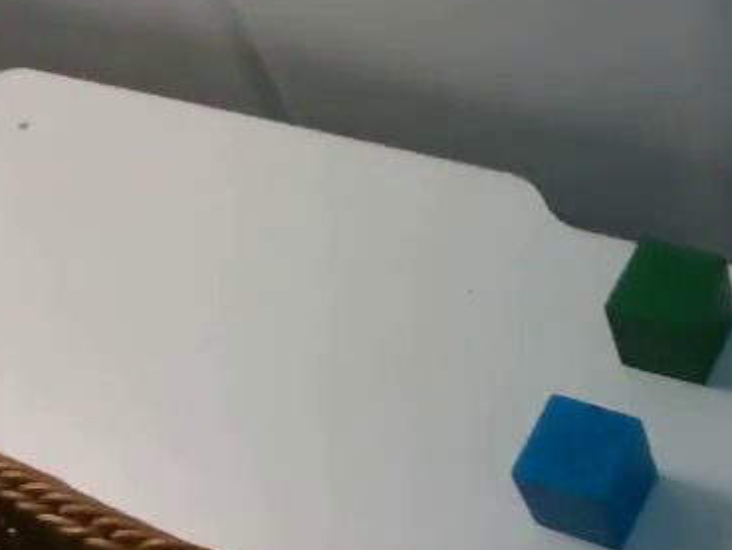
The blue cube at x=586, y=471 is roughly 2.7 in across.
